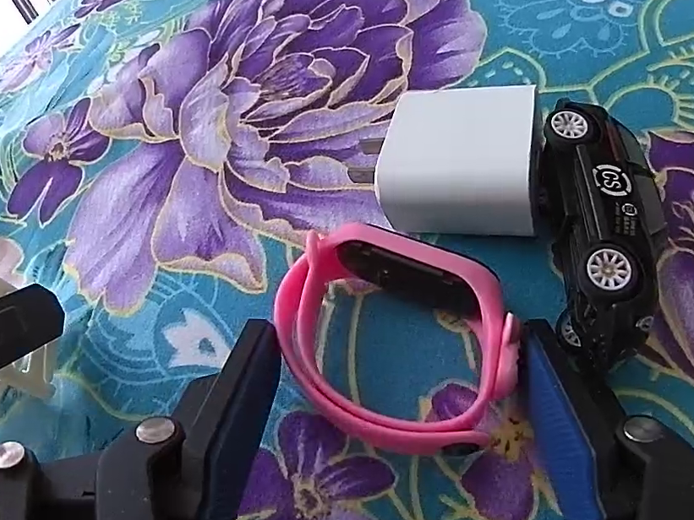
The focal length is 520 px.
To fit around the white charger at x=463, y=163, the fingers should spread 1.6 in.
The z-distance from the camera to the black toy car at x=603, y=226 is 4.3 in.
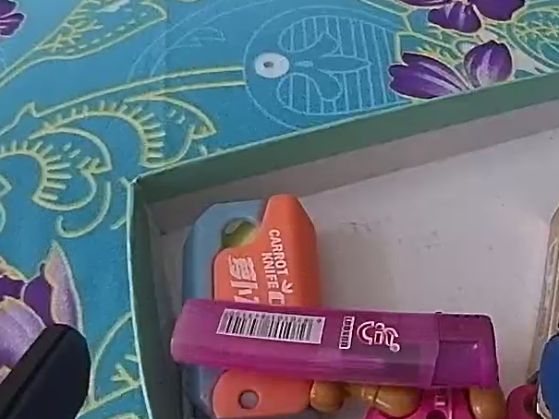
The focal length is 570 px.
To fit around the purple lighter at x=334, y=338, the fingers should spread 0.7 in.
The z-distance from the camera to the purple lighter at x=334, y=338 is 5.3 in.
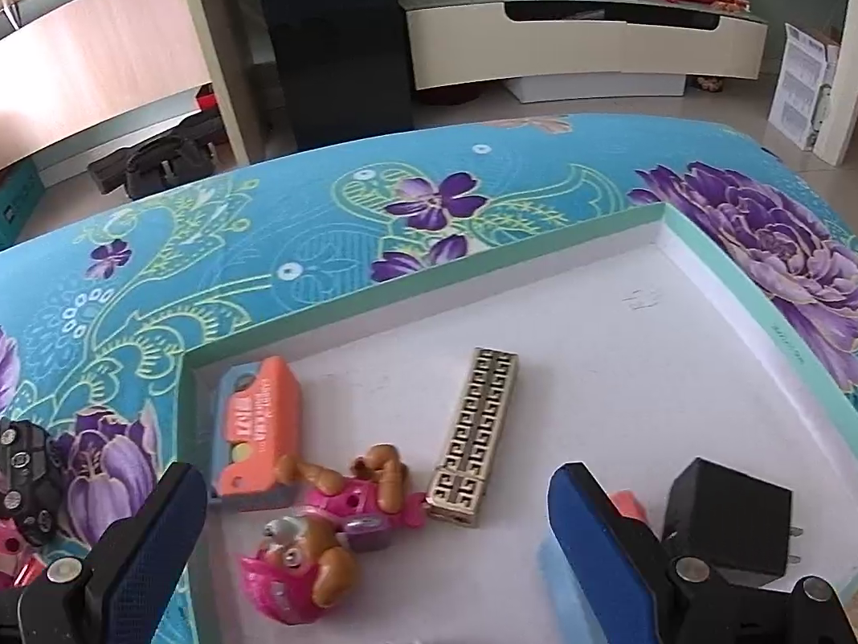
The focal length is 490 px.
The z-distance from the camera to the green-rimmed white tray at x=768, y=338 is 7.8 in.
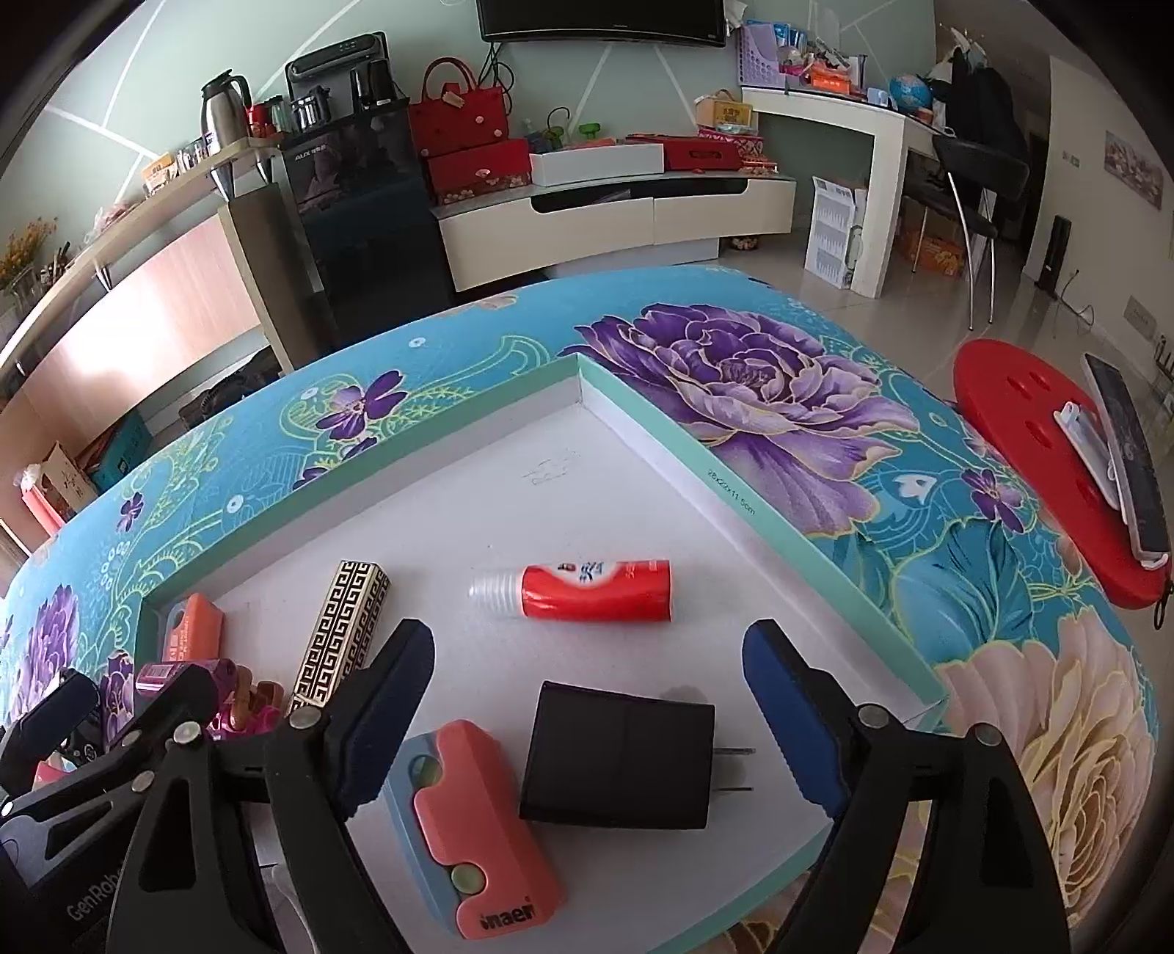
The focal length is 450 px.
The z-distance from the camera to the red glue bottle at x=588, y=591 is 5.9 in.
